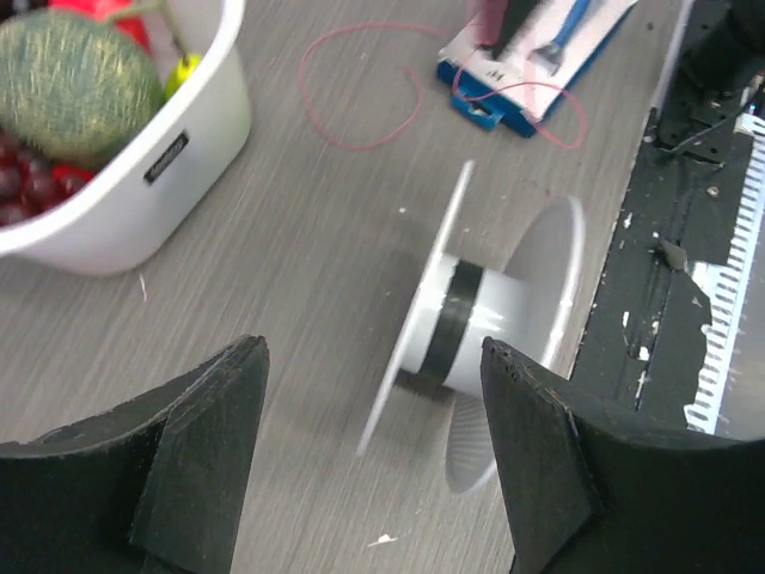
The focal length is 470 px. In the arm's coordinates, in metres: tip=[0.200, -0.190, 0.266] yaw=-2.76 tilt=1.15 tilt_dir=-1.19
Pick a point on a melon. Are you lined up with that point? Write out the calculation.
Melon: pixel (80, 86)
Where the gripper would land if it went straight down: (375, 393)
Error right in the picture: about -0.209 m
Error up in the picture: about 0.204 m
Picture right, in the arm's axes = (cos(yaw), sin(yaw)) = (cos(-2.76), sin(-2.76)) = (-0.928, -0.372)
Picture up, in the arm's axes = (-sin(yaw), cos(yaw)) = (0.372, -0.928)
Move = error right * picture right + error up * picture up = -0.209 * (-0.928, -0.372) + 0.204 * (0.372, -0.928) = (0.270, -0.112) m
New position = tip + move = (0.200, -0.190) + (0.270, -0.112) = (0.470, -0.302) m
Length of the move = sqrt(0.270^2 + (-0.112)^2) = 0.292 m
Lined up (within 0.02 m)? 0.292 >= 0.02, so no
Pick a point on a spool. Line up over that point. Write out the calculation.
Spool: pixel (466, 301)
Where the gripper would land if it went straight down: (375, 393)
Error right in the picture: about 0.053 m
Error up in the picture: about 0.044 m
Picture right, in the arm's axes = (cos(yaw), sin(yaw)) = (cos(-2.76), sin(-2.76)) = (-0.928, -0.372)
Picture up, in the arm's axes = (-sin(yaw), cos(yaw)) = (0.372, -0.928)
Move = error right * picture right + error up * picture up = 0.053 * (-0.928, -0.372) + 0.044 * (0.372, -0.928) = (-0.033, -0.061) m
New position = tip + move = (0.200, -0.190) + (-0.033, -0.061) = (0.167, -0.251) m
Length of the move = sqrt((-0.033)^2 + (-0.061)^2) = 0.069 m
Lined up to begin with (within 0.02 m)? 0.069 >= 0.02, so no
